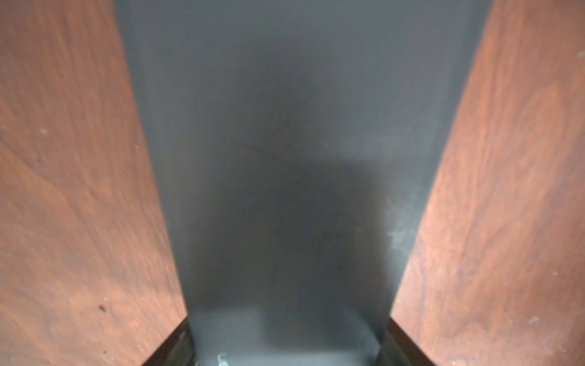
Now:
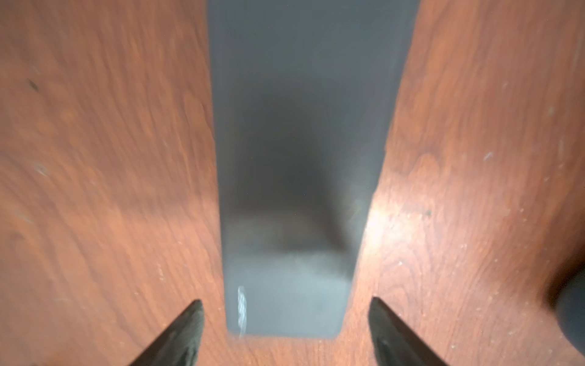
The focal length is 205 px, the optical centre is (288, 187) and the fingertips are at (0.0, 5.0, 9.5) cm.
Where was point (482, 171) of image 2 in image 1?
[527, 329]
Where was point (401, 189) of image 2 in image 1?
[447, 347]
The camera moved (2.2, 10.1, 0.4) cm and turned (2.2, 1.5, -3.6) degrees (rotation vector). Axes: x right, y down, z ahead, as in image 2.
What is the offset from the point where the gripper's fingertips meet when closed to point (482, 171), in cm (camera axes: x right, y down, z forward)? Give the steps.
Match in image 1: (527, 329)
Lens distortion: small
Without the rotation = (527, 329) rotated by (-2.2, -1.5, 3.6) degrees = (512, 351)
Parallax in y = 351 - 171 = 180 px
Pixels from centre = 351 - 187 = 164 px
Depth = (focal length × move down - pixels from centre × move ahead) / parallax = (205 × 10.1 - 164 × 0.4) / 180 = (2070.5 - 65.6) / 180 = 2004.9 / 180 = 11.1 cm
Right of the camera = (x - centre x) × depth / focal length = (482 - 288) × 11.1 / 205 = 10.5 cm
Down from the camera = (y - centre y) × depth / focal length = (171 - 187) × 11.1 / 205 = -0.9 cm
From the fingertips = (right, down, depth) - fingertips = (10.5, -0.9, 11.1) - (0.0, 5.0, 9.5) = (10.5, -5.9, 1.6) cm
Between the fingers? no
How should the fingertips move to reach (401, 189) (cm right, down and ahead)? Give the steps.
Match in image 1: (447, 347)
Lens distortion: small
Without the rotation = (447, 347) rotated by (-2.2, -1.5, 3.6) degrees = (433, 367)
Parallax in y = 367 - 189 = 178 px
Pixels from centre = 367 - 187 = 180 px
Depth = (focal length × move down - pixels from centre × move ahead) / parallax = (205 × 10.1 - 180 × 0.4) / 178 = (2070.5 - 72) / 178 = 1998.5 / 178 = 11.2 cm
Right of the camera = (x - centre x) × depth / focal length = (401 - 288) × 11.2 / 205 = 6.2 cm
Down from the camera = (y - centre y) × depth / focal length = (189 - 187) × 11.2 / 205 = 0.1 cm
From the fingertips = (right, down, depth) - fingertips = (6.2, 0.1, 11.2) - (0.0, 5.0, 9.5) = (6.2, -4.9, 1.7) cm
Between the fingers? no
